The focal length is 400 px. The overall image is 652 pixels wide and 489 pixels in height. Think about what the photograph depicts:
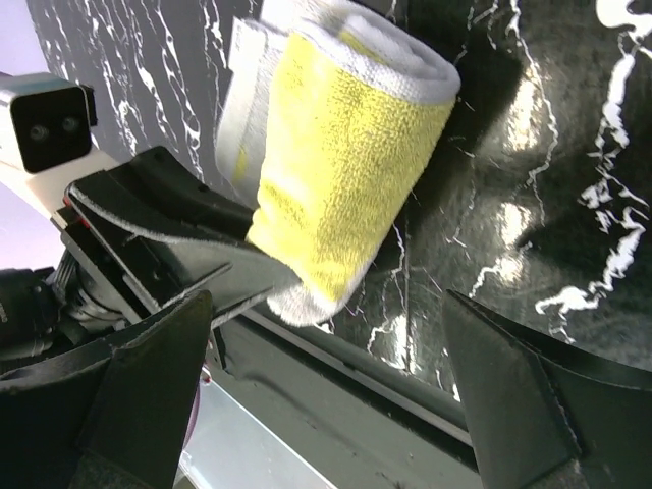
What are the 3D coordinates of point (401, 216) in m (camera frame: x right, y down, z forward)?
(0.035, -0.016, 0.196)

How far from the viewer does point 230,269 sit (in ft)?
0.65

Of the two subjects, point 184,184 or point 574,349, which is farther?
point 184,184

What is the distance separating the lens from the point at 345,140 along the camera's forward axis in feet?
0.48

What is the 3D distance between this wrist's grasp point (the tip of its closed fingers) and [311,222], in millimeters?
36

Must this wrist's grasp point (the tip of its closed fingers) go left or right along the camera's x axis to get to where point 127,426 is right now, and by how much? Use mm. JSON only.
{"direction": "left", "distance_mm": 43}

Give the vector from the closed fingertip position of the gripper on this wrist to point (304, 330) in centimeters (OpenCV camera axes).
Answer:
(-1.8, 4.4, 15.9)

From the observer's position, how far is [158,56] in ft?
1.03

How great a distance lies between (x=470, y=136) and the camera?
0.16 m

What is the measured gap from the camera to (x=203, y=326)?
0.456 feet

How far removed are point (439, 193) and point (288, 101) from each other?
2.98 inches

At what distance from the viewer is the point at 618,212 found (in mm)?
130

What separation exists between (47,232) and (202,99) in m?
0.50

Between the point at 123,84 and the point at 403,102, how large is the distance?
0.35 m

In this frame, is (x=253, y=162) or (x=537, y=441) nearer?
(x=537, y=441)

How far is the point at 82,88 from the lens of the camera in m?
0.21

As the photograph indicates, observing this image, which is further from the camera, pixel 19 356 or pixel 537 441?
pixel 19 356

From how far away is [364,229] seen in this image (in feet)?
0.56

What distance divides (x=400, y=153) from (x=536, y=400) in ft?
0.31

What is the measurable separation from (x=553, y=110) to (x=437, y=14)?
57 millimetres

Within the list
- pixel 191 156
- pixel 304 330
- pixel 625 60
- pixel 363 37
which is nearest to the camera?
pixel 625 60

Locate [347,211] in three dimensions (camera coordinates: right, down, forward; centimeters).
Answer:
(0.7, -1.5, 16.3)

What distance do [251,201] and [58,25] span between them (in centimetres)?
38.2

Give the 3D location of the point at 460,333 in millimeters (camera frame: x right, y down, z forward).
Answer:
(42, 27, 127)

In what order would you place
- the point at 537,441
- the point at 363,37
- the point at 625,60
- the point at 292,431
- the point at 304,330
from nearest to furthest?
the point at 537,441
the point at 625,60
the point at 363,37
the point at 304,330
the point at 292,431

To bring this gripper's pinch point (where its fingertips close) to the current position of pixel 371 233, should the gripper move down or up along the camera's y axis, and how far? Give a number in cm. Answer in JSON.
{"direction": "up", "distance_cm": 2.6}

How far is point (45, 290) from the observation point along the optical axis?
0.25 meters
